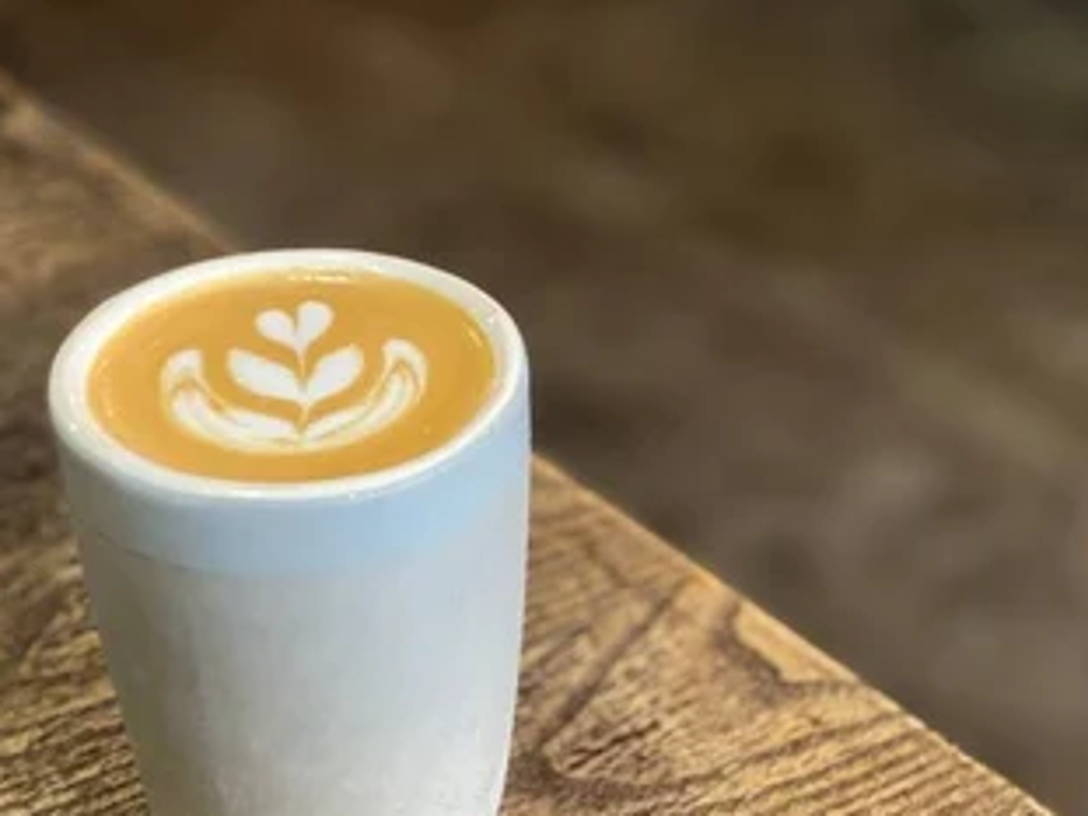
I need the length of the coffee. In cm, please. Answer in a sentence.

That's around 6.9 centimeters.

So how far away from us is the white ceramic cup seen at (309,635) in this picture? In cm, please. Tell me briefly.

Looks like 60.8 centimeters.

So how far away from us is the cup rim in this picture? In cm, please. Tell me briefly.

Close to 59.1 centimeters.

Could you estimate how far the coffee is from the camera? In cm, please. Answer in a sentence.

Its depth is about 62.0 centimeters.

